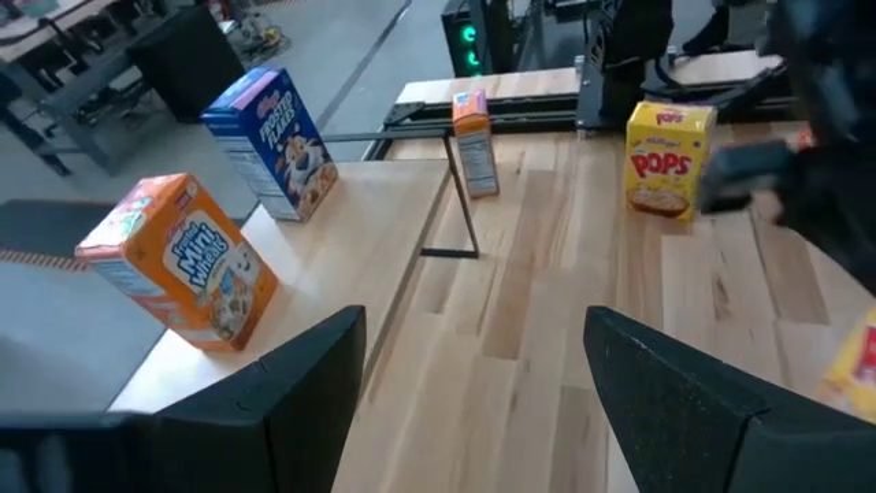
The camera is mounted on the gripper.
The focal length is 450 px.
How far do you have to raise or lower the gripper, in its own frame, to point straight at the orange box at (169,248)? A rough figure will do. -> The up/down move of the end effector in its own frame that lines it up with the orange box at (169,248) is 40 mm down.
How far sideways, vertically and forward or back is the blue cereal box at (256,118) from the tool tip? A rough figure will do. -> Move the gripper 161 mm left, 34 mm up and 276 mm forward.
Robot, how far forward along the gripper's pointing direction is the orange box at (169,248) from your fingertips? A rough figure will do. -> Approx. 169 mm.
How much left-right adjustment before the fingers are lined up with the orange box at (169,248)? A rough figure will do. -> Just about 185 mm left.
